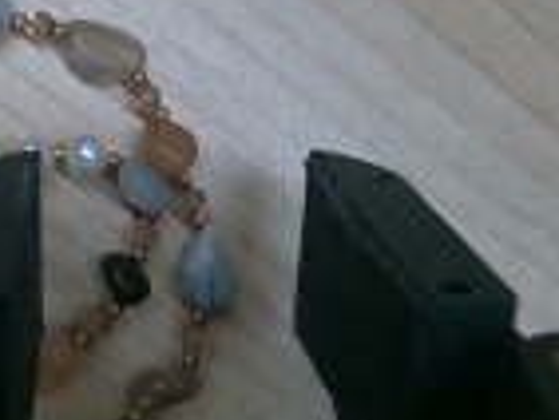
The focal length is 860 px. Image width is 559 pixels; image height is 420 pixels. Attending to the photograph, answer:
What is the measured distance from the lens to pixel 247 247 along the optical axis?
0.122 meters

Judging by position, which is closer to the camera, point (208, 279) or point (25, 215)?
point (25, 215)

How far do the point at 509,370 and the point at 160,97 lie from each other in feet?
0.202

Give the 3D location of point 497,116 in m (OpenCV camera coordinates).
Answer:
(0.030, -0.013, 0.131)

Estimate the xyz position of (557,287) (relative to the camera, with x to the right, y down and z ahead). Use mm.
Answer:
(38, 11, 134)

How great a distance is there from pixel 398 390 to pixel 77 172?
56 mm

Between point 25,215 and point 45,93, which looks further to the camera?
point 45,93

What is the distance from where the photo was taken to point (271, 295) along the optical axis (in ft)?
0.404

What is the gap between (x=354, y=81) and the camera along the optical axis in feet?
0.412

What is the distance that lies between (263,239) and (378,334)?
4.3cm

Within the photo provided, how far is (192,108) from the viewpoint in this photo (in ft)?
0.392

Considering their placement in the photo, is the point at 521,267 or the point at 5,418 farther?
the point at 521,267

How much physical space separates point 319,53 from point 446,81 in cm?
1.9

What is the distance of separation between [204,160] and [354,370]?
0.144 feet

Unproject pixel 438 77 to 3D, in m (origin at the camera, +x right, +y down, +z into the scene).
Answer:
(0.022, -0.019, 0.129)

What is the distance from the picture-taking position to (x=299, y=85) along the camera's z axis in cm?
12.3

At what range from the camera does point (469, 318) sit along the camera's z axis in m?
0.075

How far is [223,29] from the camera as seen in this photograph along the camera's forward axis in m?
0.120

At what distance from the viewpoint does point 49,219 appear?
0.115 metres

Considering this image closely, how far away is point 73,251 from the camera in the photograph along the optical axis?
11.6cm
